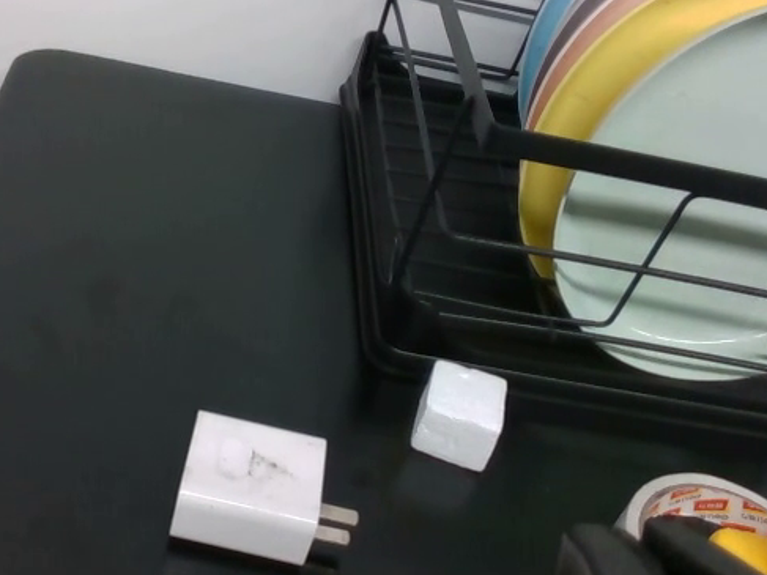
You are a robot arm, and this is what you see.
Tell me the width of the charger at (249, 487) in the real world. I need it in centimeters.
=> The breadth of the charger at (249, 487) is about 7.1 cm.
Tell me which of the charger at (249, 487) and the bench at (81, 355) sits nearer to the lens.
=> Looking at the charger at (249, 487) and the bench at (81, 355), the camera sits closer to the charger.
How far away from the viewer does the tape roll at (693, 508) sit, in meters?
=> The tape roll at (693, 508) is at a depth of 0.424 m.
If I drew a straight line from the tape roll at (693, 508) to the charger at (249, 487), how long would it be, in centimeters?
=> In the real scene, the tape roll at (693, 508) and the charger at (249, 487) are separated by 20.6 cm, point to point.
